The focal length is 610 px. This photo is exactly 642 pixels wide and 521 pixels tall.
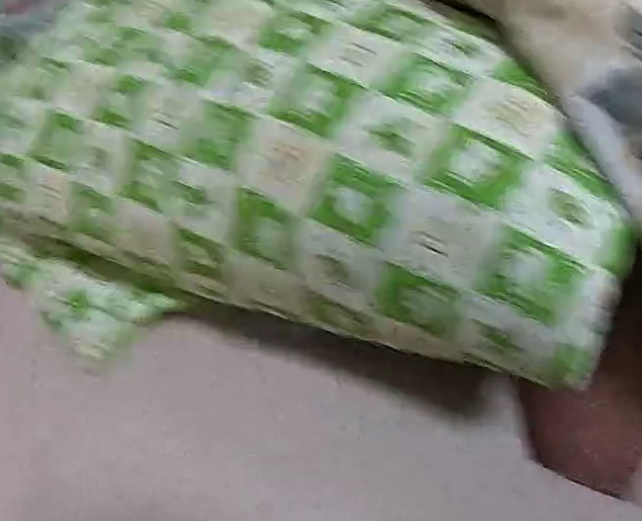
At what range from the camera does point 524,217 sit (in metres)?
0.282

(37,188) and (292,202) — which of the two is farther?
(37,188)

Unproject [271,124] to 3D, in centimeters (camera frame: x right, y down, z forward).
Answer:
(-2.9, -7.7, 33.5)

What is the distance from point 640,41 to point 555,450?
28.0 centimetres

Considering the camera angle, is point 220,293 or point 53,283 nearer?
point 220,293

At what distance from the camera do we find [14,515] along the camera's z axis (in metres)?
0.311

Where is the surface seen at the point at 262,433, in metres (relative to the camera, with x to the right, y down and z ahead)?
(-0.039, 0.107, 0.374)

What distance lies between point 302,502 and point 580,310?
190 mm

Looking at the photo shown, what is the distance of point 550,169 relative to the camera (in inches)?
11.39

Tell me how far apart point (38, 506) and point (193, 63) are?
0.929 ft

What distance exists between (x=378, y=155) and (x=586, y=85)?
0.381 ft

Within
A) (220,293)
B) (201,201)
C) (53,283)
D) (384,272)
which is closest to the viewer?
(384,272)

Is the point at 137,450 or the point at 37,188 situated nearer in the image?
the point at 137,450

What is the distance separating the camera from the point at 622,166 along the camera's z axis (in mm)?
289

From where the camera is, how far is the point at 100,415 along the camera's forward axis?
0.382 m

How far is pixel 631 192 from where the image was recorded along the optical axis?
0.288m

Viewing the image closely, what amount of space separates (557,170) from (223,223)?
0.186m

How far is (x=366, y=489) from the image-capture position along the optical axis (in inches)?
13.51

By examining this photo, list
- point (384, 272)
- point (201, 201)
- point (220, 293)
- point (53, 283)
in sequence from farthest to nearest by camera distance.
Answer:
point (53, 283) → point (220, 293) → point (201, 201) → point (384, 272)

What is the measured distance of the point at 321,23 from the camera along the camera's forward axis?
360mm

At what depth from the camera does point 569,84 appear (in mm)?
299

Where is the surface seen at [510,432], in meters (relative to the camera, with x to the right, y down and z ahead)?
(0.136, 0.122, 0.408)

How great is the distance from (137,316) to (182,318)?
4.0 cm
